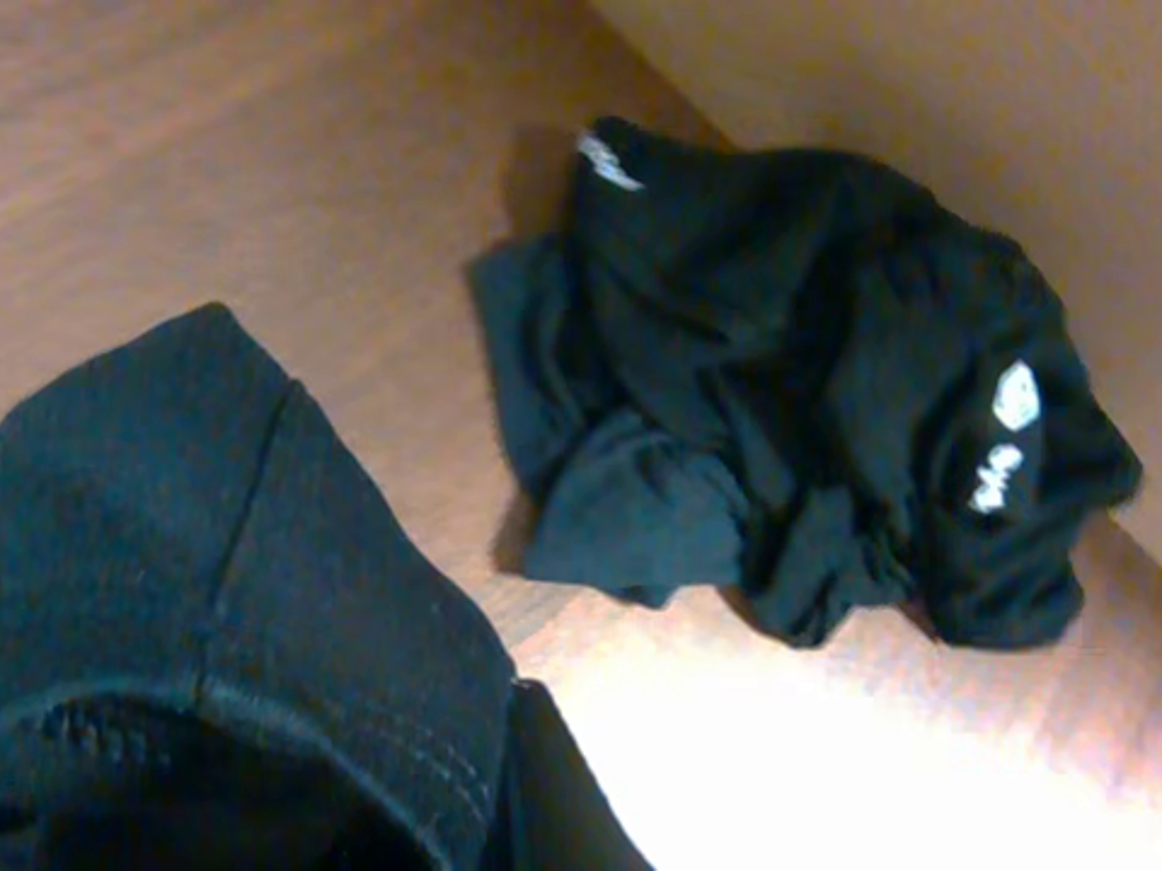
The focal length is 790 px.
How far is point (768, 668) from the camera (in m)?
0.338
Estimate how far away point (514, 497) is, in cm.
33.8
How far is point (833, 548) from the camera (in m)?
0.335
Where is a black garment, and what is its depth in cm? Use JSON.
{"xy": [768, 330], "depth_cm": 31.4}
